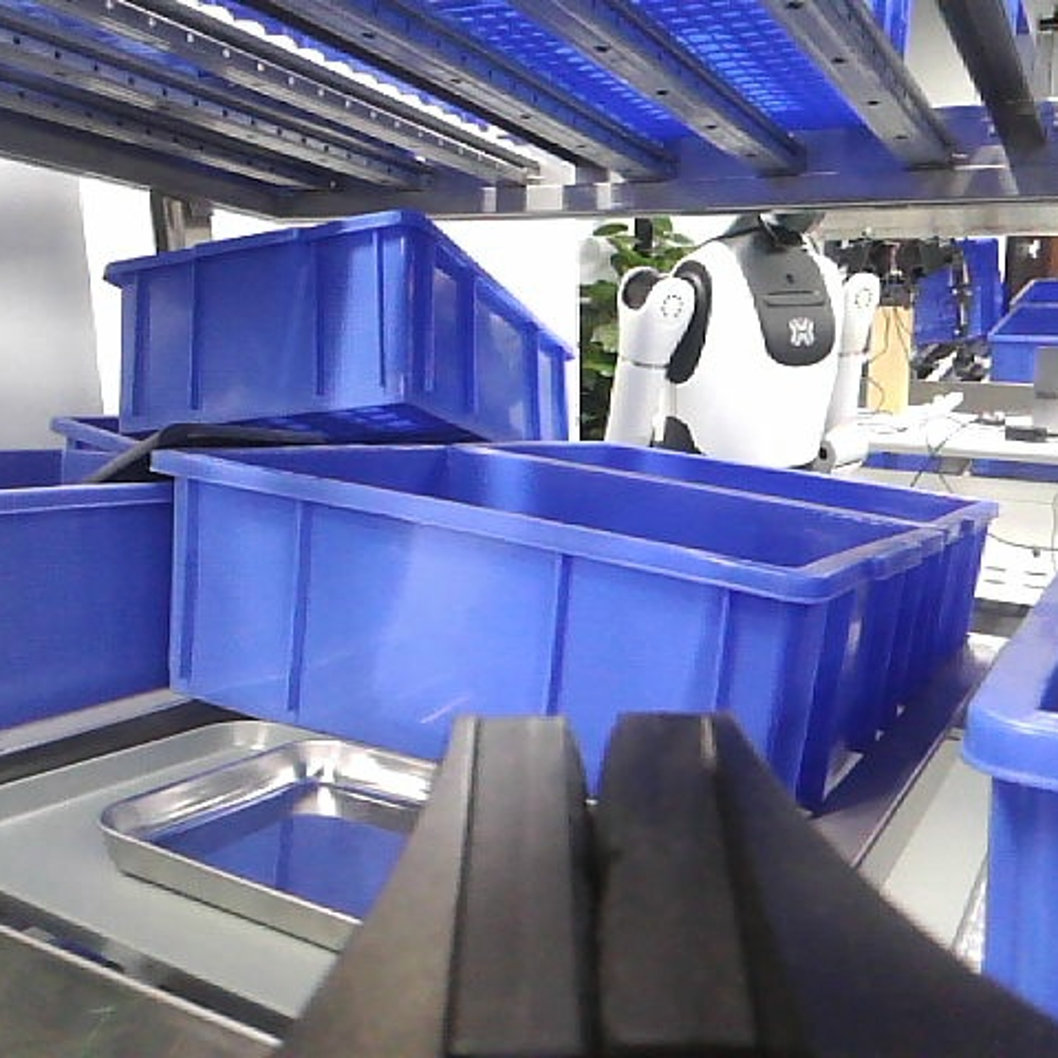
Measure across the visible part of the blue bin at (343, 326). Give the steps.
True size ≈ 44.4 cm
Edges: (124, 326), (538, 326)
Size in the image = 538 - 124 = 414 px
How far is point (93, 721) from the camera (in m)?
0.72
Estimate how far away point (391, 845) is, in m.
0.60
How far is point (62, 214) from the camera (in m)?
1.30
